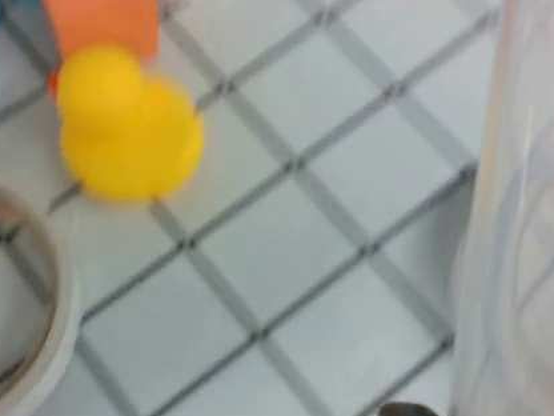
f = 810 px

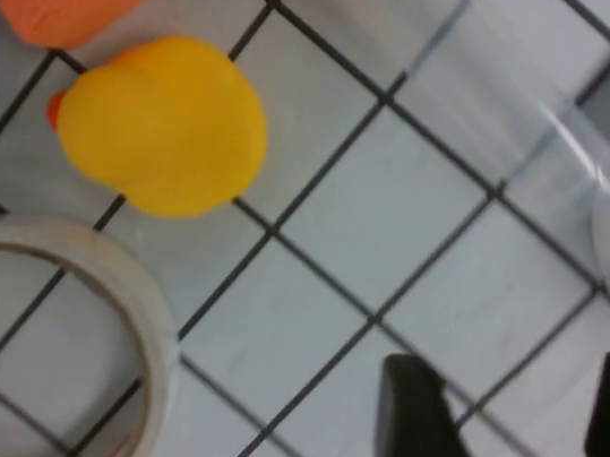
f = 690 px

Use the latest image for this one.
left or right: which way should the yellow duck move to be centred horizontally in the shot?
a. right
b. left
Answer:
a.
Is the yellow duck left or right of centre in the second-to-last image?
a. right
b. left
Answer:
b.
